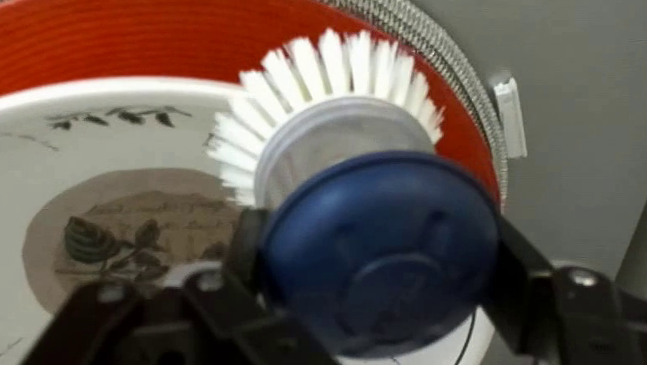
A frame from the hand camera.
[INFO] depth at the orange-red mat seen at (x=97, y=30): 253 millimetres
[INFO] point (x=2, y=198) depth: 284 millimetres
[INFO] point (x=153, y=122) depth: 266 millimetres
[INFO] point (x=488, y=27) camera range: 304 millimetres
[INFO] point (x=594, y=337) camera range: 103 millimetres
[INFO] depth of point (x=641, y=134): 368 millimetres
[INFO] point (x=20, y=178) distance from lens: 277 millimetres
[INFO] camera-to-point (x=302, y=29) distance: 268 millimetres
